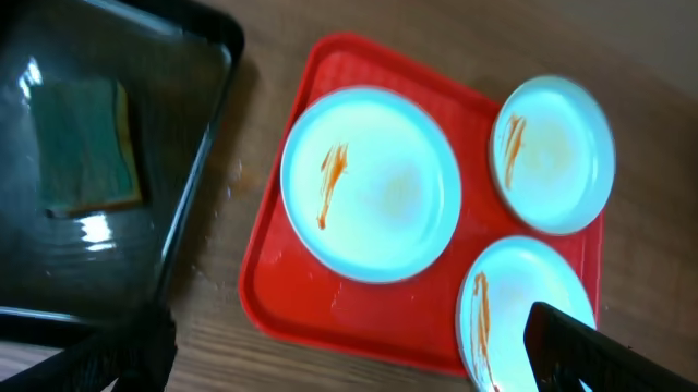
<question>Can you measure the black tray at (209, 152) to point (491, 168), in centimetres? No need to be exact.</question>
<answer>29 centimetres.</answer>
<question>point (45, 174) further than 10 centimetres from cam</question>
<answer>Yes.</answer>
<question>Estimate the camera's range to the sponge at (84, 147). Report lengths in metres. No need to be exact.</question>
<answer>0.24 metres.</answer>
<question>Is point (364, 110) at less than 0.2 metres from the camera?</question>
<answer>No.</answer>
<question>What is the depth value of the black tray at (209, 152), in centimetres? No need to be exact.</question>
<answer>30 centimetres.</answer>
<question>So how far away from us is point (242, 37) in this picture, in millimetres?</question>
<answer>291 millimetres.</answer>
